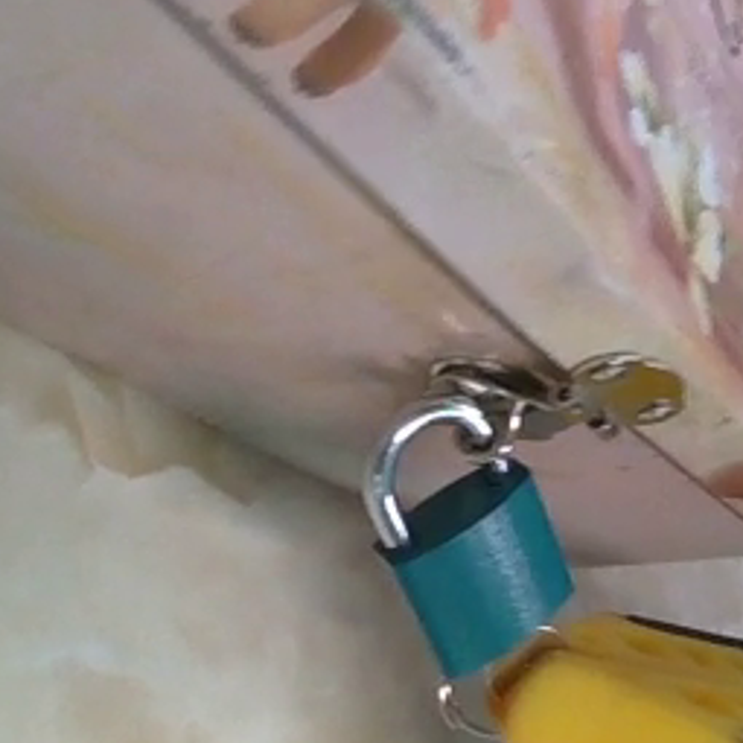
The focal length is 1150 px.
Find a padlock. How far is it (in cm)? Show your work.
Position in the image: (476, 560)
Endpoints: (391, 569), (537, 490)
Size in the image = √((537 - 391)² + (569 - 490)²) = 166 px
True size ≈ 2.4 cm
Distance = focal length · true size / size in the image = 1150 · 2.4 / 166 = 16.6 cm
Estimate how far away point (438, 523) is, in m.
0.16
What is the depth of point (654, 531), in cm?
22.5
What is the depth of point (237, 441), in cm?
19.6
